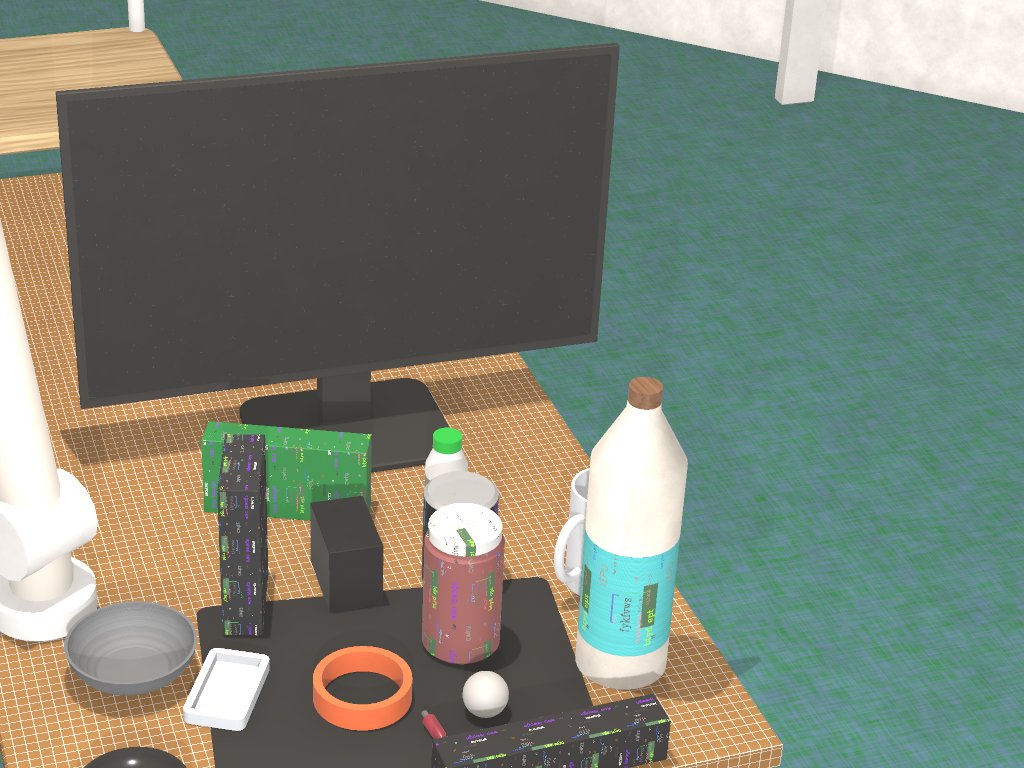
> What's the depth to the monitor at pixel (x=336, y=231)? Tell me briefly.
About 2.15 m.
> So how far is the box at pixel (x=295, y=466) from the plug at pixel (x=433, y=725)? Tell me briefly.
Approximately 0.37 m.
> Say the depth of the box at pixel (x=295, y=466). Tell me briefly.
2.11 m.
> So is the surface at (x=598, y=671) further from the camera than 5 m, would you say?
No.
> Give me the difference in range between the surface at (x=352, y=349) and the surface at (x=632, y=498), the first being farther. Tell me briefly.
0.41 m, approximately.
> Determine whether the plug at pixel (x=433, y=725) is located at a distance greater than 1.1 m from the camera.
Yes.
> Let me know the depth of the surface at (x=430, y=569). Tell me briefly.
1.91 m or so.
> Which one is more in the foreground, the surface at (x=130, y=294) or the surface at (x=885, y=420)? Answer in a sentence.
The surface at (x=130, y=294) is closer.
